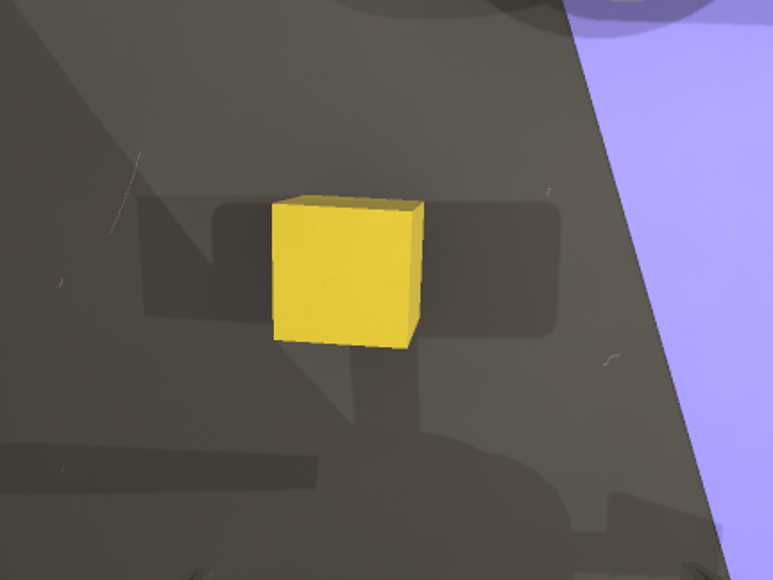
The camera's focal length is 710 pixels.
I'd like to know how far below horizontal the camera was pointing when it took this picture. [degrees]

around 76 degrees

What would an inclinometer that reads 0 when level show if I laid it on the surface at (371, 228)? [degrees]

around 0 degrees

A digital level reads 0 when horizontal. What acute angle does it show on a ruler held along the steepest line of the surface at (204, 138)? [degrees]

around 0 degrees

